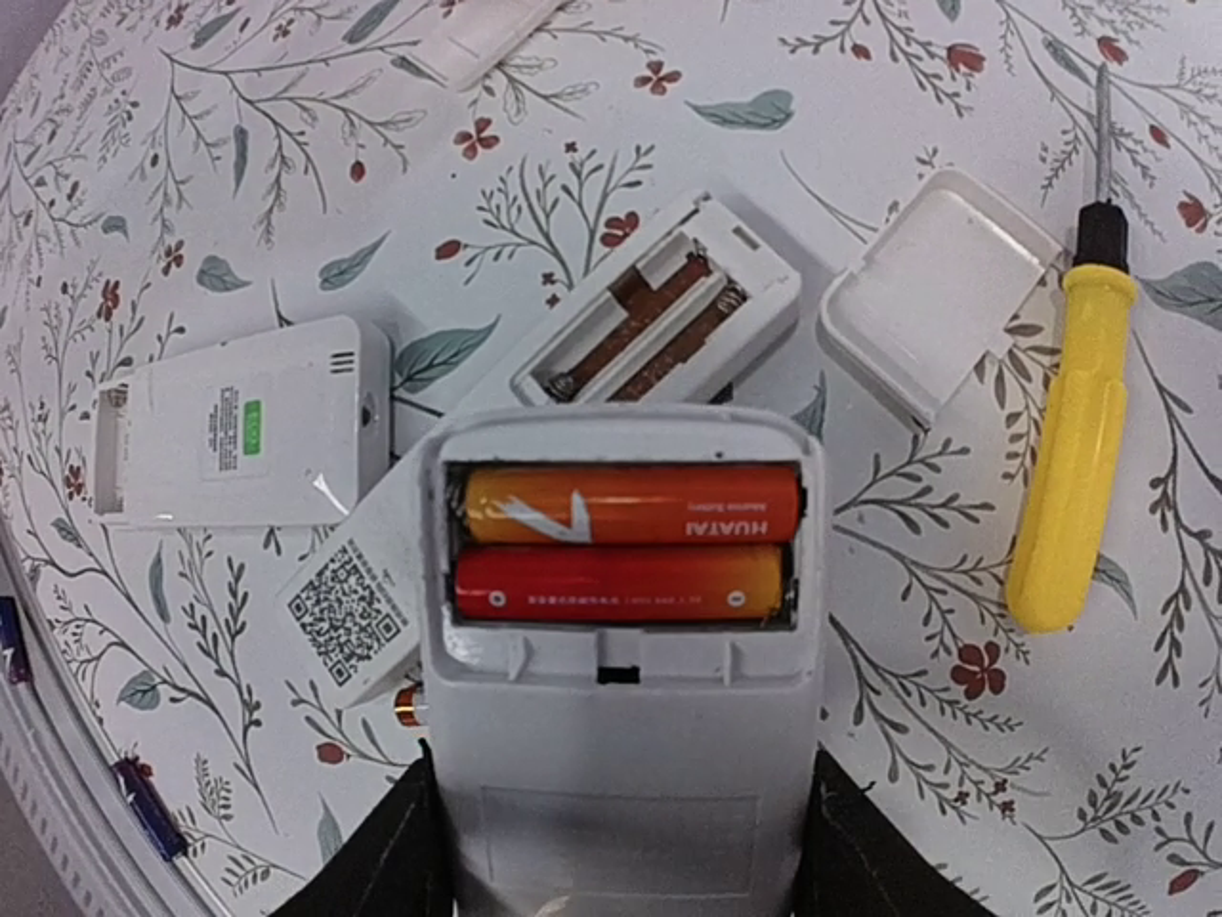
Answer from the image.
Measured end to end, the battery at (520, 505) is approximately 1.7 inches.
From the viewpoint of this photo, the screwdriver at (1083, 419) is 4.4 inches away.
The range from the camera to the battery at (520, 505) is 3.2 inches.
